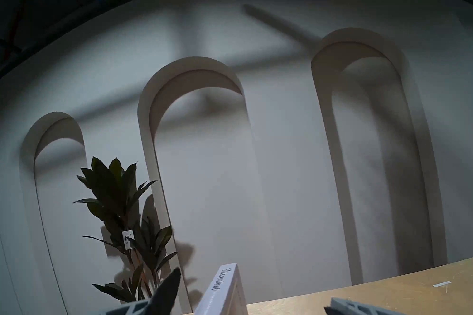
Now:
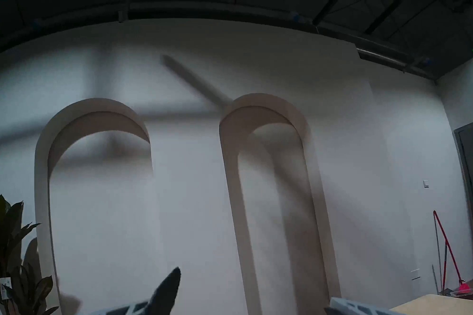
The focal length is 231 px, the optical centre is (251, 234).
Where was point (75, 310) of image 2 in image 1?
[189, 256]
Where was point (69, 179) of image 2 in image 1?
[172, 140]
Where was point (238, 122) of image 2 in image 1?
[328, 60]
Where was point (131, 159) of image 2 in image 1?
[227, 113]
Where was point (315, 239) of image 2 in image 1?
[418, 182]
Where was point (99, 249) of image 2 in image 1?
[207, 200]
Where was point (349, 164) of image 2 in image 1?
[453, 99]
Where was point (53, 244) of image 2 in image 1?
[166, 199]
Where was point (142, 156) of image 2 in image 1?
[238, 110]
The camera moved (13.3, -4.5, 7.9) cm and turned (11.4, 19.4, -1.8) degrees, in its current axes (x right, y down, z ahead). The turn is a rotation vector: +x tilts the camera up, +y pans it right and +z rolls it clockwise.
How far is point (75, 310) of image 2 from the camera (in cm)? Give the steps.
Match in image 1: (189, 256)
Lens distortion: too large to triangulate
Estimated depth ≈ 146.6 cm
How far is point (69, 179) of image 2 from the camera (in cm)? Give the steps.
Match in image 1: (172, 140)
Lens distortion: too large to triangulate
Estimated depth ≈ 151.5 cm
